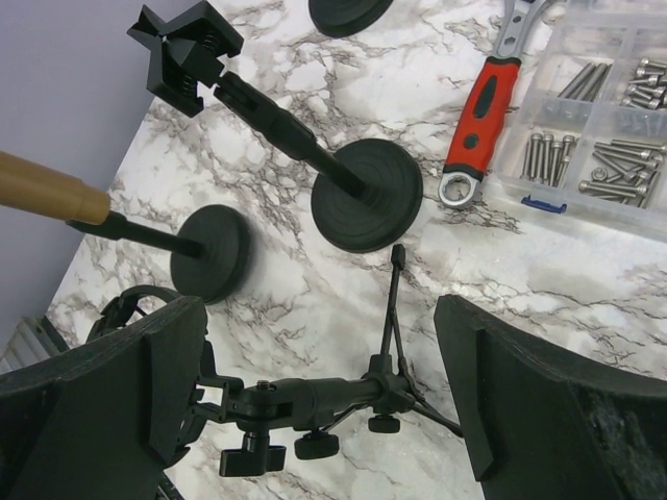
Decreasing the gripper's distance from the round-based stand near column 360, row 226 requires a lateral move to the right.
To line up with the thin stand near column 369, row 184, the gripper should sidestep right.
